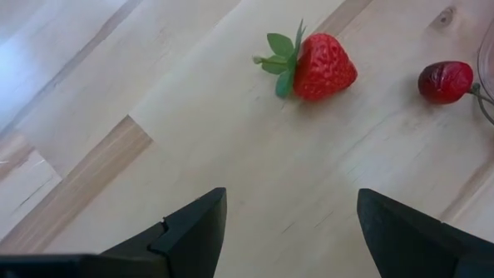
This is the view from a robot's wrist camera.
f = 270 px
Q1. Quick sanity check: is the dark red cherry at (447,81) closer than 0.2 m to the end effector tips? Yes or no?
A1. Yes.

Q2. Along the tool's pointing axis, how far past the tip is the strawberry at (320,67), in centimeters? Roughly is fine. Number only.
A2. 3

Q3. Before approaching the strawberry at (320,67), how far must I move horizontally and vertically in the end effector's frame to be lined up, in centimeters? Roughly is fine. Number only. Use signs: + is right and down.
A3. [1, -5]

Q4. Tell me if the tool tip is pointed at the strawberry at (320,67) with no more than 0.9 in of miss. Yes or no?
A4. No.

